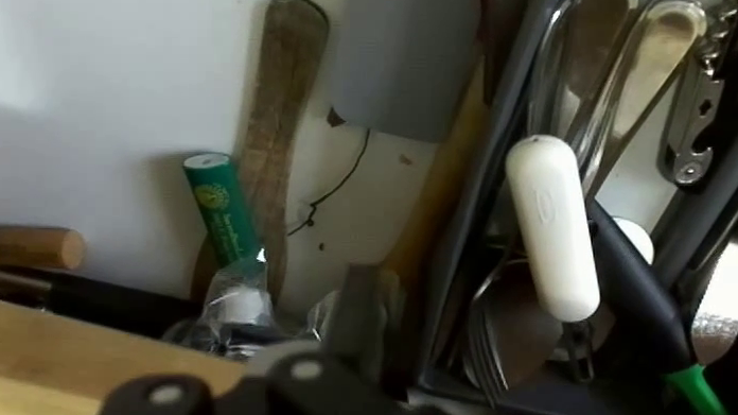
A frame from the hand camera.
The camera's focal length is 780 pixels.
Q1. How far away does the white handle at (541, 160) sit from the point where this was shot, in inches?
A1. 12.3 in

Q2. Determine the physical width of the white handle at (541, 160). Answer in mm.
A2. 28 mm

